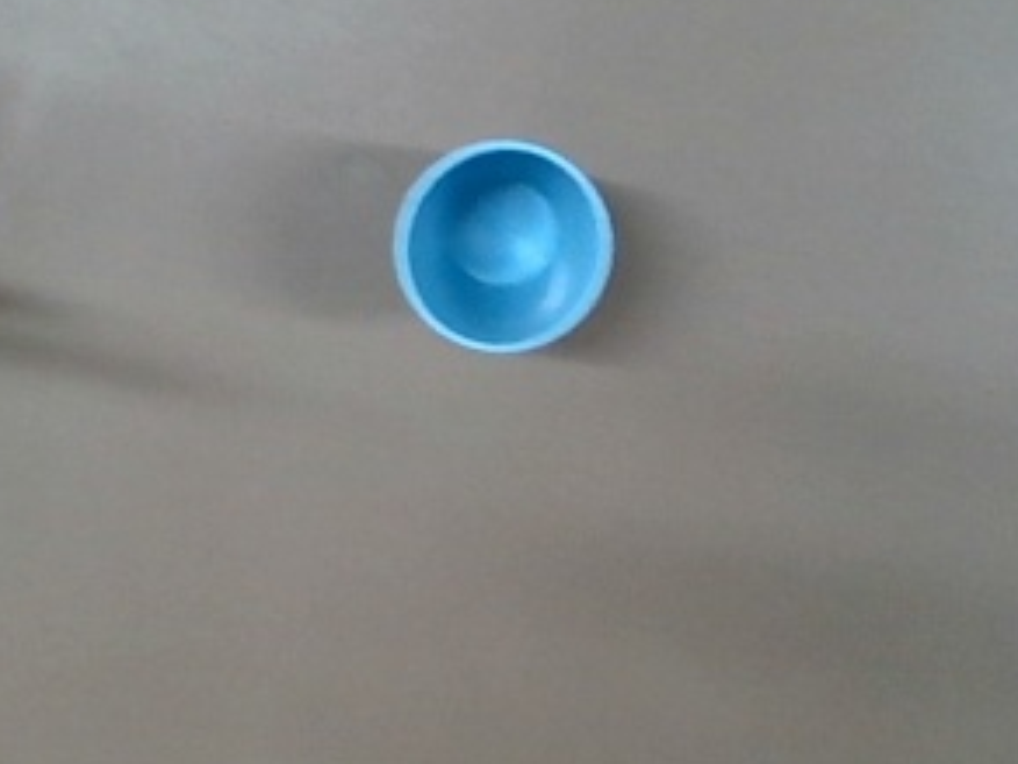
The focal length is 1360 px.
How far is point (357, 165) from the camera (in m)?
0.603
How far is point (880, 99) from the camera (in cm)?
58.9
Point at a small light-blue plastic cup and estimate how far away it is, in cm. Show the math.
Pixel: (503, 238)
Endpoints: (395, 245), (611, 245)
Size in the image = 611 - 395 = 216 px
Actual size ≈ 8.6 cm
Depth = focal length × actual size / size in the image = 1360 × 8.6 / 216 = 54.1 cm
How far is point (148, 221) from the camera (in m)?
0.610
